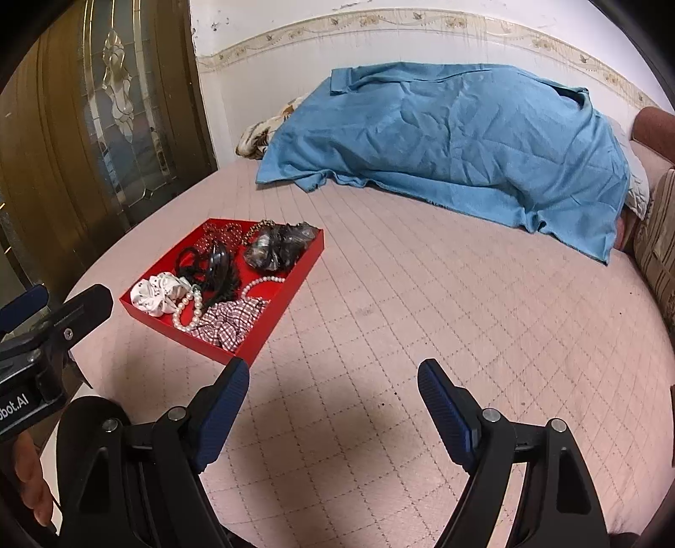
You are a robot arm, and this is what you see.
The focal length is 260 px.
Q1. How far is the spot at <419, 85> from me, looking through this camera, in mm?
A1. 538

Q2. Find the depth of the spot at <353, 352>. I need it in mm.
A2. 263

Q3. Estimate the camera's range to the spot at <248, 245>. I need it in mm.
A3. 376

Q4. For this image, determine the depth of the spot at <453, 262>. I need it in mm.
A4. 362

Q5. Is the spot at <474, 421> further back in the scene than the spot at <142, 329>? True or false?
A5. false

